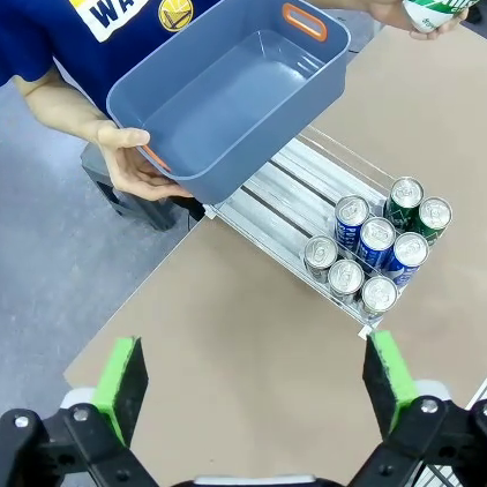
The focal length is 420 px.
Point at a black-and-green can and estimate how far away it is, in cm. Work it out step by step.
Location: (406, 193)
Edges: (387, 197), (417, 208)
Size in pixels = sqrt((417 - 387)^2 + (208 - 197)^2) = 32 px
Actual size: about 4.7 cm
Distance from the camera = focal length * actual size / size in pixels = 420 * 4.7 / 32 = 61.7 cm
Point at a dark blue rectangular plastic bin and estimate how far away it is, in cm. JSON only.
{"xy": [237, 83], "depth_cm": 58.6}
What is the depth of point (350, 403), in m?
0.632
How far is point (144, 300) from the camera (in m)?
0.758
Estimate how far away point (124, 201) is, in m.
1.743
